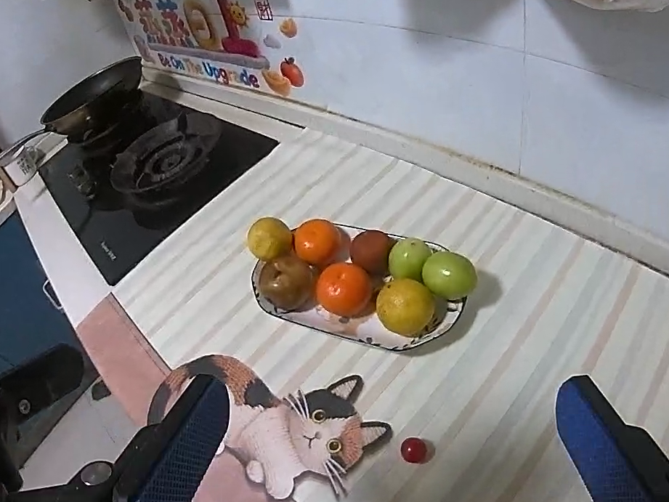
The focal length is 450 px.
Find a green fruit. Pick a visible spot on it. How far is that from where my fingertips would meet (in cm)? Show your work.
Where the fingertips would meet: at (394, 381), depth: about 12.9 cm
Green fruit: at (448, 272), depth: about 47.5 cm
Forward = object depth - fingertip depth = 47.5 - 12.9 = 34.6 cm
Right of the fingertips: about 6.0 cm
Down from the fingertips: about -2.0 cm
Distance = sqrt(forward^2 + right^2 + down^2) = sqrt(34.6^2 + 6.0^2 + (-2.0)^2) = 35.2 cm
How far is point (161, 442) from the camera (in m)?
0.08
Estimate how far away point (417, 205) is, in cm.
64.5
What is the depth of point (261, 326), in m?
0.55
